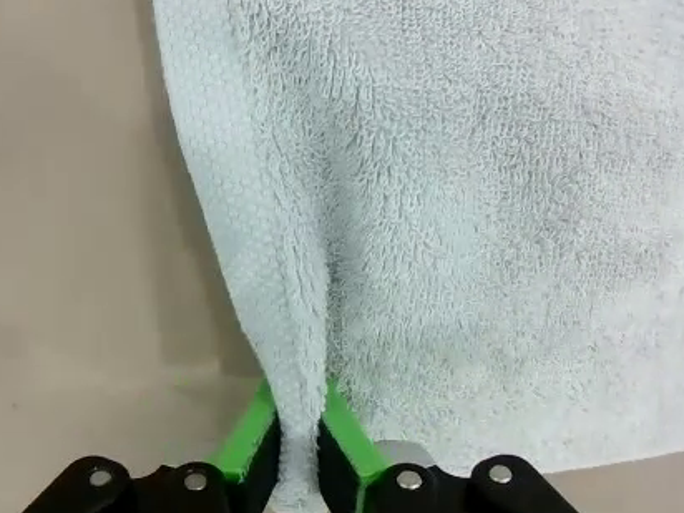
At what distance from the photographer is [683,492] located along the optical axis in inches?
7.15

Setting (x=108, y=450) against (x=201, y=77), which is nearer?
(x=201, y=77)

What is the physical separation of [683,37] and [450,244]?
79 millimetres

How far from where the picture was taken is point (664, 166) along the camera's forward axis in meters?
0.135

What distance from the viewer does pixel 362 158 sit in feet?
0.417

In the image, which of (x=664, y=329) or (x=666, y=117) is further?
(x=664, y=329)

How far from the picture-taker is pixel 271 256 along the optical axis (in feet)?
0.422

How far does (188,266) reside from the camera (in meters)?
0.134

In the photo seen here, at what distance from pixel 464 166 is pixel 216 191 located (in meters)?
0.054

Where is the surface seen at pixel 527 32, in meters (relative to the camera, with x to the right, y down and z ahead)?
(0.041, -0.048, 0.122)

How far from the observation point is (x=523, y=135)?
129 millimetres

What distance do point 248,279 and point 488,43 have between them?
7.3cm

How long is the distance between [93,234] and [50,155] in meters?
0.021

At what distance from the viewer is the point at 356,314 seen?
14.0 cm

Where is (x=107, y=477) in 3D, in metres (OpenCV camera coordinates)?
(-0.042, 0.040, 0.098)

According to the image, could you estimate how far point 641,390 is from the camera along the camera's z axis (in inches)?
6.30

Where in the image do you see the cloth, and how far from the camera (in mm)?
(493, 110), 127 mm
